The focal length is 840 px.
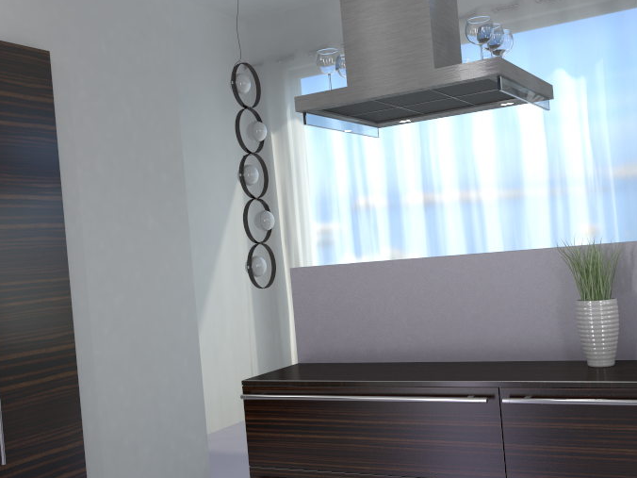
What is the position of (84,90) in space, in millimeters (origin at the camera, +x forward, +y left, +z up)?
(4514, 1269, 806)

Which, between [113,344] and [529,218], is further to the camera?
[529,218]

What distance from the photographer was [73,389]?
4167 mm

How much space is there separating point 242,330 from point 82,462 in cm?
303

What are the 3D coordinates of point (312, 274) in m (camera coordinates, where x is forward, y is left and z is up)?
(3.85, 0.03, -0.17)

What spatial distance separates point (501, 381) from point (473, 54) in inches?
161

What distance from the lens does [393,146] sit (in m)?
6.86

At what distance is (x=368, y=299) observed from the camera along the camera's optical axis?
146 inches

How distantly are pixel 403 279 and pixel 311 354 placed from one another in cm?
59

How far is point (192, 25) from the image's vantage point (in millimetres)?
6883

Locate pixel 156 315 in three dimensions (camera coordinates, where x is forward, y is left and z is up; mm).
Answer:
(4872, 949, -448)

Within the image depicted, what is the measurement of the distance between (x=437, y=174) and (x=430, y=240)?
1.73 ft

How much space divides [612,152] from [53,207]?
3950mm

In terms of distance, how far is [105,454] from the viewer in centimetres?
441

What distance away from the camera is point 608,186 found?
6073 mm

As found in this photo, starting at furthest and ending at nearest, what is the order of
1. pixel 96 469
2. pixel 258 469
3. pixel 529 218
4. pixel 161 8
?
pixel 529 218
pixel 161 8
pixel 96 469
pixel 258 469

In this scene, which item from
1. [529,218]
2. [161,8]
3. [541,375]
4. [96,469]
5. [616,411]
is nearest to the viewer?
[616,411]

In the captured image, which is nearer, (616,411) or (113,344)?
(616,411)

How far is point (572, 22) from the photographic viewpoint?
20.0ft

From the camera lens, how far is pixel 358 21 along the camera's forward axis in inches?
149

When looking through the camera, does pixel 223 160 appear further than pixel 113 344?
Yes

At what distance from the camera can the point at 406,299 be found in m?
3.63

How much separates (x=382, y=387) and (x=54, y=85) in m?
2.40
